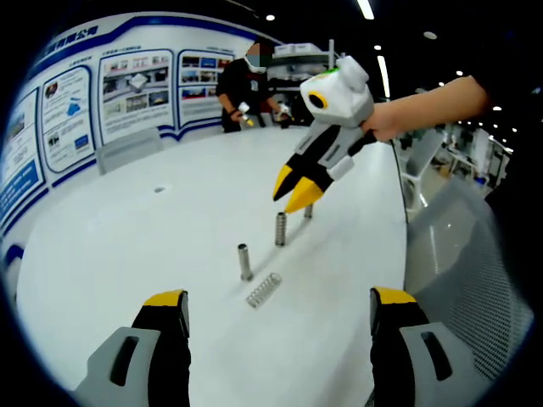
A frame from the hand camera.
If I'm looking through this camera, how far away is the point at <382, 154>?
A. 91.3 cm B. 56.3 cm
A.
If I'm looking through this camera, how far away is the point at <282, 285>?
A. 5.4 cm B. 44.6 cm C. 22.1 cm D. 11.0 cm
C.
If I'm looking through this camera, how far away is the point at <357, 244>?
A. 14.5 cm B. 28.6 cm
B.
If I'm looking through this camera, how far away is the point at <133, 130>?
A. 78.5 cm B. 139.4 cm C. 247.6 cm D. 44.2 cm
B.
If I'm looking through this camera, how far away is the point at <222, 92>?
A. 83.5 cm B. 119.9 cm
B.
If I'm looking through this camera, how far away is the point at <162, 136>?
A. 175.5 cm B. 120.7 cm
A.
